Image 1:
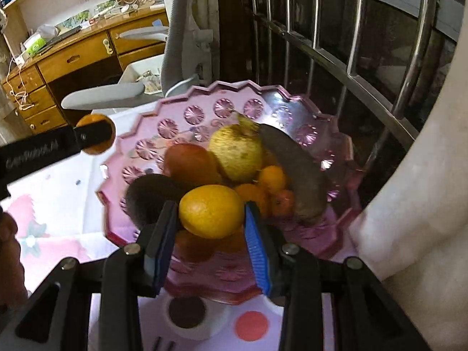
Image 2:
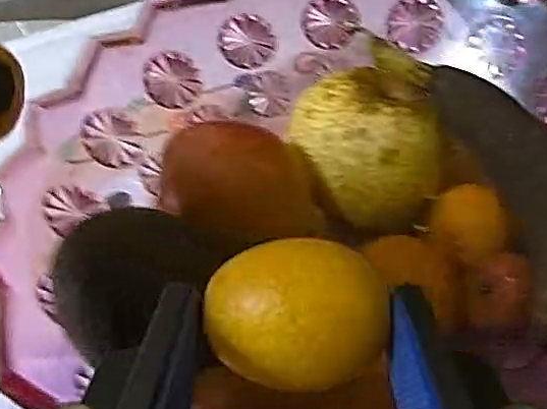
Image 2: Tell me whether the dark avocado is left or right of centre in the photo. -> left
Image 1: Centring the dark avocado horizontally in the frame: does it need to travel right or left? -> right
